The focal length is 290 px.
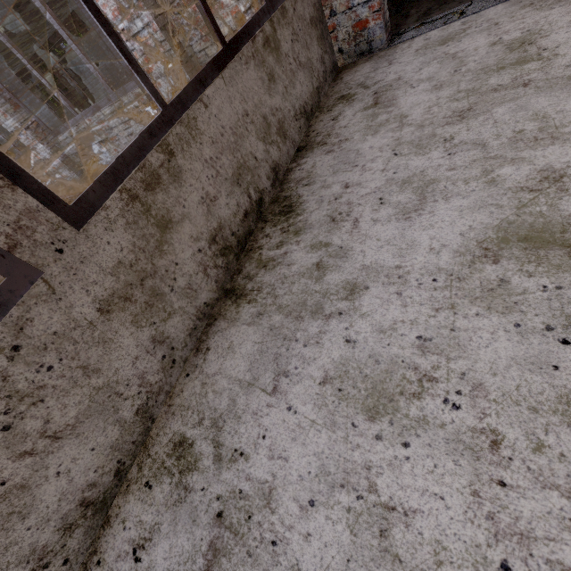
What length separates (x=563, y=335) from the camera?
0.93m

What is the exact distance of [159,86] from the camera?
389 centimetres

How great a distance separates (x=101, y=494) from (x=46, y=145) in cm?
745

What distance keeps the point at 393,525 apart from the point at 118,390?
47.1 inches

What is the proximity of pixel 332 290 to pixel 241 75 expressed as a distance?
1.56m

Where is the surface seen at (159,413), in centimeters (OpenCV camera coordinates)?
(-65, 66, 148)

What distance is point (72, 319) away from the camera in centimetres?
114

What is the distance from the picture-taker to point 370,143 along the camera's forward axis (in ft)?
6.72

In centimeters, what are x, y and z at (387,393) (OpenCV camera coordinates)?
(38, 40, 106)

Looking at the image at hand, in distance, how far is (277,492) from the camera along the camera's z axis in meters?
1.03

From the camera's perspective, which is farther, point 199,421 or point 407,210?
point 407,210

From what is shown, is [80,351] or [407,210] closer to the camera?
[80,351]

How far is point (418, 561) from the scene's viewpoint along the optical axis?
2.58 ft

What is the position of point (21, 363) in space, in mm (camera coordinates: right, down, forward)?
(-936, 277, 1014)

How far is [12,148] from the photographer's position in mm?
26375

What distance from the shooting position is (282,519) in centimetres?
98

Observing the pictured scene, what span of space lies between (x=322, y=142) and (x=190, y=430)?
226 centimetres

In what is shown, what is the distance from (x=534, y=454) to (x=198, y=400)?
1.30 metres

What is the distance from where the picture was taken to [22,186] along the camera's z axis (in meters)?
1.01

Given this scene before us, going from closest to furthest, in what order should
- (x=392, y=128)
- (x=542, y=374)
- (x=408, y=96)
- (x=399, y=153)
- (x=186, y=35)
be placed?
1. (x=542, y=374)
2. (x=399, y=153)
3. (x=392, y=128)
4. (x=408, y=96)
5. (x=186, y=35)

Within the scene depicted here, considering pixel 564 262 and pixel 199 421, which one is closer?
pixel 564 262

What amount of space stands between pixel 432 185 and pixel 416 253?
1.58ft

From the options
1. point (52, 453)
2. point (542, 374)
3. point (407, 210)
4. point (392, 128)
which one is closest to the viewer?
point (542, 374)
